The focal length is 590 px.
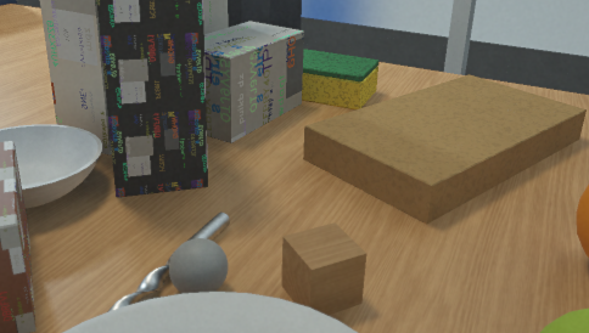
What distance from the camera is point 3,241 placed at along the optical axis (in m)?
0.279

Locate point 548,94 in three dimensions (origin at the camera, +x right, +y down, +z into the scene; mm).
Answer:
(293, -84, 662)

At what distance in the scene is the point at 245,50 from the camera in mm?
501

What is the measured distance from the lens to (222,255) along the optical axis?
32.5cm

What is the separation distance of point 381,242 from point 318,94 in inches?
9.99

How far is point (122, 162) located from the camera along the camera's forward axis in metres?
0.415

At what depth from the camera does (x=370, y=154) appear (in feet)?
1.411

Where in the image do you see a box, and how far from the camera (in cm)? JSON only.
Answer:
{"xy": [442, 142], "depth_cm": 45.4}

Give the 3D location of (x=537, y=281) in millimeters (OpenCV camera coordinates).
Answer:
(146, 68, 353)

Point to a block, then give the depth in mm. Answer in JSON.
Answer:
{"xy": [323, 269], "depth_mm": 306}

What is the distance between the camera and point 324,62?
616 mm

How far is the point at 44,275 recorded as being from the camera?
1.139 feet

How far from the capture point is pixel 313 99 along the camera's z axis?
608 mm
